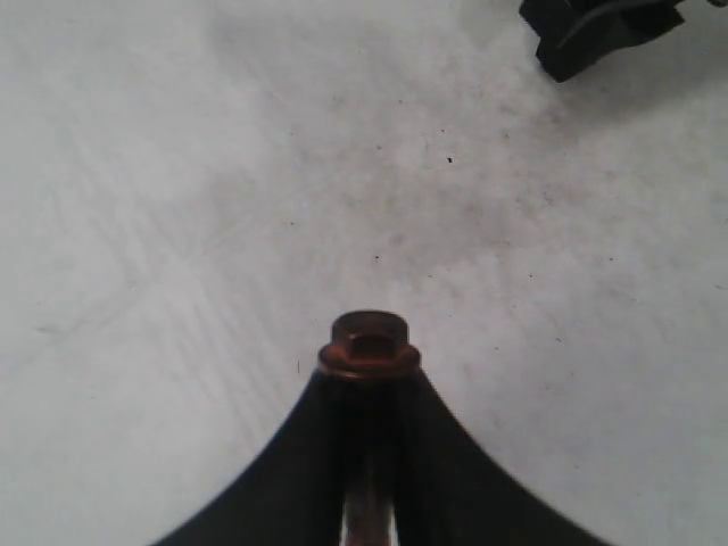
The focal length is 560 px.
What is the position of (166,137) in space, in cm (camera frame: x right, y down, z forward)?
(-10.0, -5.7, 28.6)

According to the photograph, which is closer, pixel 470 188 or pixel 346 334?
pixel 346 334

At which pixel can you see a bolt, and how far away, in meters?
(370, 344), 0.104 meters

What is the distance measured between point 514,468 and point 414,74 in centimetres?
20.2

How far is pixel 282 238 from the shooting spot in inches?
11.04

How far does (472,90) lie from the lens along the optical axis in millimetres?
295

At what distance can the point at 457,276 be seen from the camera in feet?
0.919

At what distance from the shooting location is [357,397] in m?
0.100

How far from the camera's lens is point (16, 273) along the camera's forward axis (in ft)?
0.898

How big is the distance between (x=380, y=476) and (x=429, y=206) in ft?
0.643

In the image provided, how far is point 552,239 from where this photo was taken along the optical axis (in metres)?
0.284

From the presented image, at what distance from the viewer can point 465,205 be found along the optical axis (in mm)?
286

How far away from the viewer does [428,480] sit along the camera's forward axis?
0.245 feet

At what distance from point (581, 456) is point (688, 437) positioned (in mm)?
53

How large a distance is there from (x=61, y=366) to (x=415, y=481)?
24.4 cm

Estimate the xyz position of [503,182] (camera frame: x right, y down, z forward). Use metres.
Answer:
(0.071, -0.034, 0.288)

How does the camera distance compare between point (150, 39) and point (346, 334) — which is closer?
point (346, 334)
